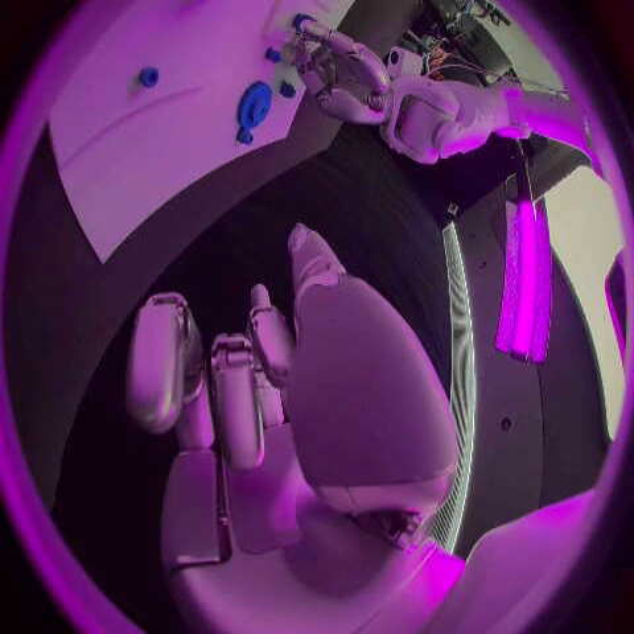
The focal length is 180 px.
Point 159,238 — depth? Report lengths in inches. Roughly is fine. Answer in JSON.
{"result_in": 8}

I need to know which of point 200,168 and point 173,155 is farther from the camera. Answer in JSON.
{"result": "point 200,168"}

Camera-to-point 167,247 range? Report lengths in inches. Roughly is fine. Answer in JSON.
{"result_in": 9}

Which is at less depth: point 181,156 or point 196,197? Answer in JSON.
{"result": "point 181,156"}

